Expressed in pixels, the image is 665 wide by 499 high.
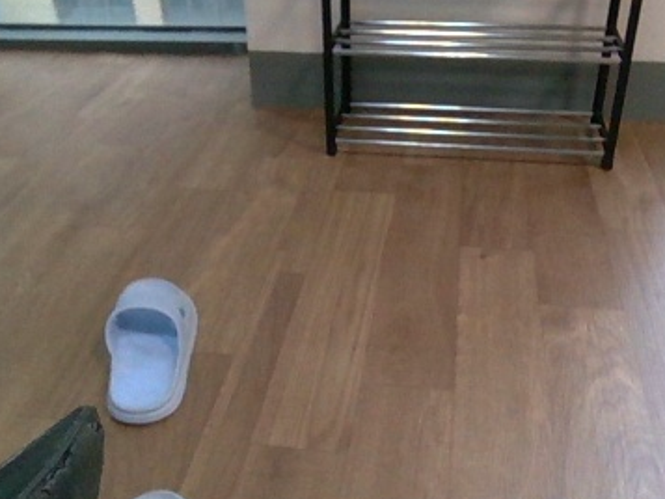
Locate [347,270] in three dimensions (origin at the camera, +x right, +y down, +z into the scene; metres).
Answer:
(0.022, 0.031, 1.062)

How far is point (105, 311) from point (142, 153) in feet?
1.73

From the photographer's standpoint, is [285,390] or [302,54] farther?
[302,54]

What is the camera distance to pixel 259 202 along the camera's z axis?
49.28 inches

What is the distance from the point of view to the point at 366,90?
149.8cm

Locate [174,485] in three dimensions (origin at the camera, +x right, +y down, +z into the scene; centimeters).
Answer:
(-15.8, 23.6, 73.8)

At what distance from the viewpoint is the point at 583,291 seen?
1.00 meters

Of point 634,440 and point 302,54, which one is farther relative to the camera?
point 302,54

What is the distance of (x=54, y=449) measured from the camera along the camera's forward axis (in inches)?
3.44

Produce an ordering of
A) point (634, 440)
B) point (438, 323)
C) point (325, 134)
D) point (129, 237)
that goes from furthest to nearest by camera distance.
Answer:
point (325, 134)
point (129, 237)
point (438, 323)
point (634, 440)

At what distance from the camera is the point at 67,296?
3.343 feet

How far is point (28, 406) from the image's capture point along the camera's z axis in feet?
2.74

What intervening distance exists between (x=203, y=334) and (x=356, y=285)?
22.1 centimetres

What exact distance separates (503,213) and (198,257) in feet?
1.61

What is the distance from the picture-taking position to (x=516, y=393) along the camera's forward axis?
0.83m

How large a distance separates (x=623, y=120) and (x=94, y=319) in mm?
1082

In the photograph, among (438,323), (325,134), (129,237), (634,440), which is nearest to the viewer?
(634,440)

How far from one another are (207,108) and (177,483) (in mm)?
1041

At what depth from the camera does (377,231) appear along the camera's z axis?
1157 millimetres

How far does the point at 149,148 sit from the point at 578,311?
88.0 centimetres

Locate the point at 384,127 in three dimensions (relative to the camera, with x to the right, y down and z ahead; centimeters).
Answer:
(10.4, -24.2, 148.3)

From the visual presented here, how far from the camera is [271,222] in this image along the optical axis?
3.897 feet
